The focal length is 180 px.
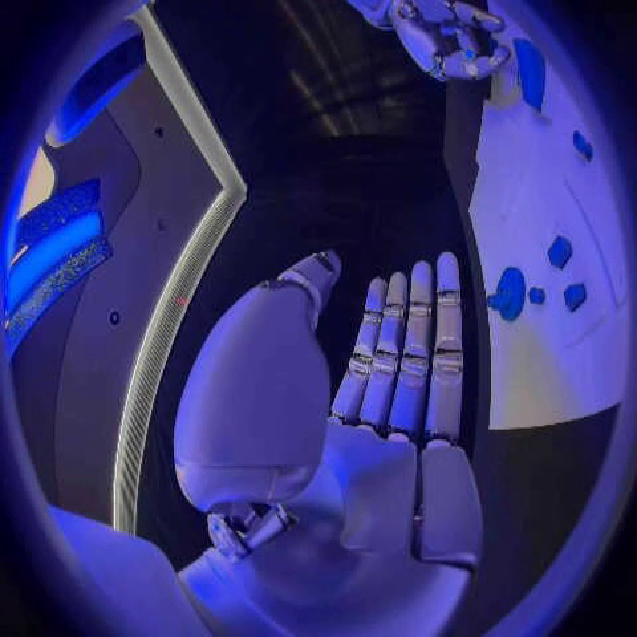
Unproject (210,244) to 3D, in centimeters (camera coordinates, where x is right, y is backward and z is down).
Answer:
(-104.0, -144.6, -55.0)

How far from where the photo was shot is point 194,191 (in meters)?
1.26

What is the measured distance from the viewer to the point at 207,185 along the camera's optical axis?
1373 mm

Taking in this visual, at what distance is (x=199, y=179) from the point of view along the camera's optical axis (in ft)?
4.22

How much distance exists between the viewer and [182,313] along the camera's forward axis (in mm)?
1251

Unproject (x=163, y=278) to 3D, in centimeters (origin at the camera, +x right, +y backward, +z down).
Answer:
(-130.2, -113.5, -26.5)

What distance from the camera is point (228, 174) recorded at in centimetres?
155.7

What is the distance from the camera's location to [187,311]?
128.4 centimetres

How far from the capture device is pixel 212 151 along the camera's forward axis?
1.33m

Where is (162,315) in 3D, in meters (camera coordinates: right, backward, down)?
(-1.278, -1.113, -0.018)

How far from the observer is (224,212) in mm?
1561

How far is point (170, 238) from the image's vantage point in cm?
114.4
